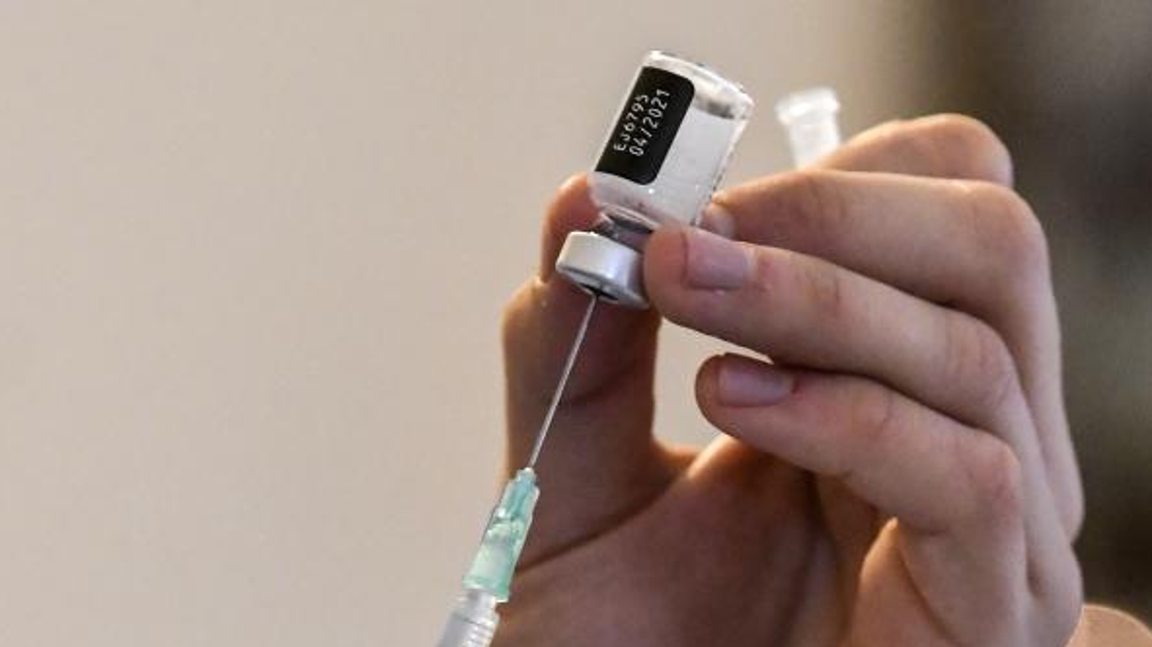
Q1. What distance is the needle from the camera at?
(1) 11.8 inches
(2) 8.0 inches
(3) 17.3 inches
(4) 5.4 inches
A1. (3)

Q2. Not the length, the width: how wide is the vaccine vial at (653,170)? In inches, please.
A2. 0.6 inches

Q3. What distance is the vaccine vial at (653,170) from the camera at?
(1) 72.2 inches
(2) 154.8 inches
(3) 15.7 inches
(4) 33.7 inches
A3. (3)

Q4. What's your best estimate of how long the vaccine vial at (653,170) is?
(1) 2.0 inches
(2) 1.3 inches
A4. (2)

